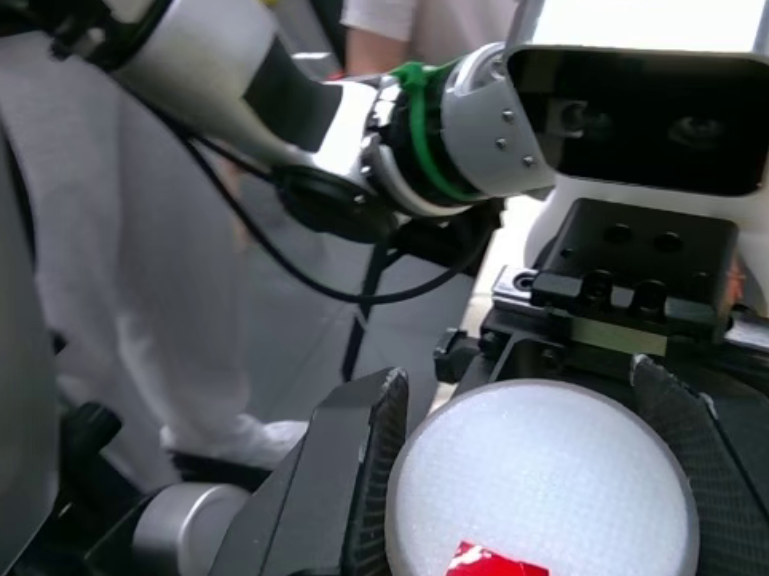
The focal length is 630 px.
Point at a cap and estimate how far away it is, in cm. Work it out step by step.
Position in the image: (541, 511)
Opposite edges: (388, 552), (698, 552)
Size in the image = 698 − 388 = 310 px
Actual size ≈ 3.5 cm
Distance = focal length × actual size / size in the image = 630 × 3.5 / 310 = 7.1 cm
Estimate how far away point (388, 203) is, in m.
0.30
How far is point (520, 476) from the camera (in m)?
0.08
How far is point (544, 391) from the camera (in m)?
0.09
